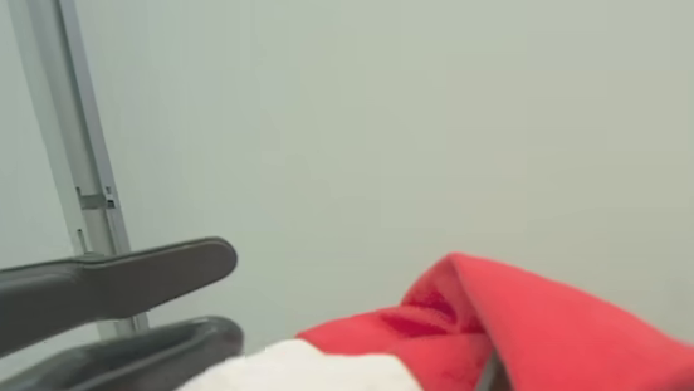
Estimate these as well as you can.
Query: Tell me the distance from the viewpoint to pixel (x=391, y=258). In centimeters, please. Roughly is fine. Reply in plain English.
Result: Around 86 centimeters.
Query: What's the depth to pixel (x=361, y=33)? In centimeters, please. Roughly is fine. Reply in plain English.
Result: That's 82 centimeters.
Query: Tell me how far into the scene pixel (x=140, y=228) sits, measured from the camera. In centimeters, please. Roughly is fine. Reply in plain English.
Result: Close to 103 centimeters.
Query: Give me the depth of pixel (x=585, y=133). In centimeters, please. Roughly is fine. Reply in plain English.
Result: Roughly 71 centimeters.
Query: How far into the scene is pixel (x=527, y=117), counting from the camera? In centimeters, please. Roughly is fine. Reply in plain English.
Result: I'd estimate 74 centimeters.
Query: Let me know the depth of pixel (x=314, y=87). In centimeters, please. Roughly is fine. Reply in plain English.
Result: Maybe 86 centimeters.
